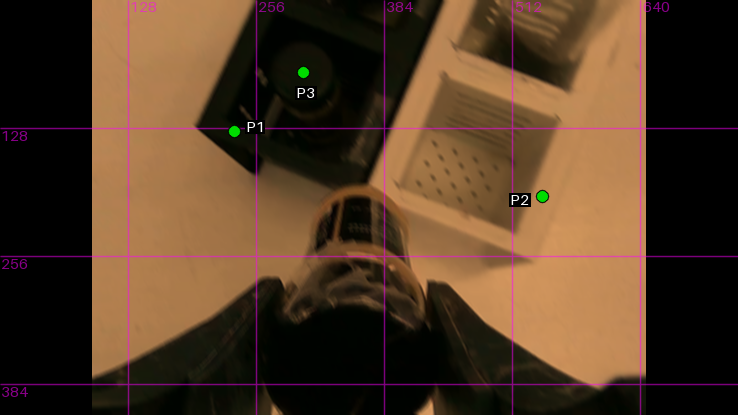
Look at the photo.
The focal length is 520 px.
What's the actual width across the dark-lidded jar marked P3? approximately 3.8 centimetres
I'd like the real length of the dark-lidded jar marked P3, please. approximately 7.1 centimetres
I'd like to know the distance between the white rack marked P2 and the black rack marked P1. approximately 18.8 centimetres
